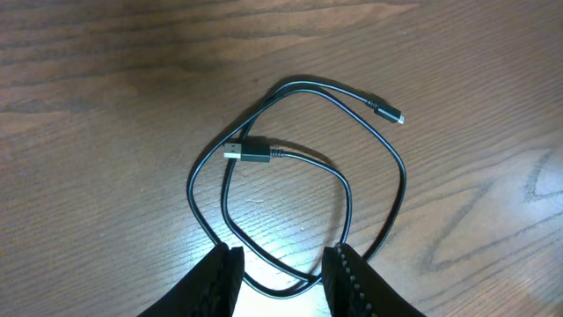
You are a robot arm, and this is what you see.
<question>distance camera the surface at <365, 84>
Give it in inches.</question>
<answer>I'd estimate 9.5 in.</answer>
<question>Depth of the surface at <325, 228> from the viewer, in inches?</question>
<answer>I'd say 9.4 in.</answer>
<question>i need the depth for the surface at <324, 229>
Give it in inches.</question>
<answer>9.4 in from the camera.</answer>
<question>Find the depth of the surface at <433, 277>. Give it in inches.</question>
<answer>Close to 10.5 in.</answer>
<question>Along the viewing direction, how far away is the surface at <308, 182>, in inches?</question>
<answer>That's 9.2 in.</answer>
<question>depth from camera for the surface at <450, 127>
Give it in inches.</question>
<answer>10.4 in from the camera.</answer>
